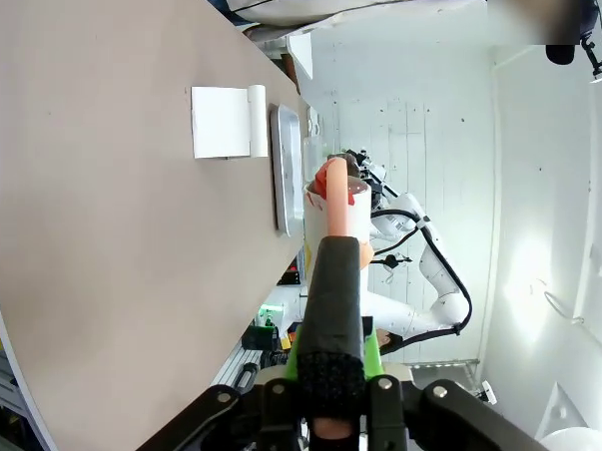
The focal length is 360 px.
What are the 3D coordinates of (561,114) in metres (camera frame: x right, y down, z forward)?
(1.911, -0.822, 2.093)

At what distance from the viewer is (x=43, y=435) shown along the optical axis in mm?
195

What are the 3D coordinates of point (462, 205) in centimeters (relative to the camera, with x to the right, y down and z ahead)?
(173.1, -22.1, 362.6)

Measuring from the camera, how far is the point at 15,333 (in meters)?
0.189

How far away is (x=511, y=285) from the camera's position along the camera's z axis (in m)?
3.134

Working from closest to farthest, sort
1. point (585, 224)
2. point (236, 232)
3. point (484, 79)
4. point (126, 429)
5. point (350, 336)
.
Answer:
point (350, 336) → point (126, 429) → point (236, 232) → point (585, 224) → point (484, 79)

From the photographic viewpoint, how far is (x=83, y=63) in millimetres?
256

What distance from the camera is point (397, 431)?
0.263ft

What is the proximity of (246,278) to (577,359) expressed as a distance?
2.480 meters

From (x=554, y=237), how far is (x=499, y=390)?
1.868m

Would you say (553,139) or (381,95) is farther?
(381,95)

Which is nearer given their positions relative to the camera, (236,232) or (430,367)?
(236,232)

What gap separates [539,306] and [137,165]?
3161 millimetres

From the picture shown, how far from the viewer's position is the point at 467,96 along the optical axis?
340.2cm

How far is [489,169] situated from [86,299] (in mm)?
3946

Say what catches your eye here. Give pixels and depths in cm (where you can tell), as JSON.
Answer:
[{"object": "table", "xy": [86, 204], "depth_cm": 27.6}, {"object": "white container", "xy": [358, 220]}]

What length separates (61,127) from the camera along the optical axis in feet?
0.791

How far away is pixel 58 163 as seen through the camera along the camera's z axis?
0.241m
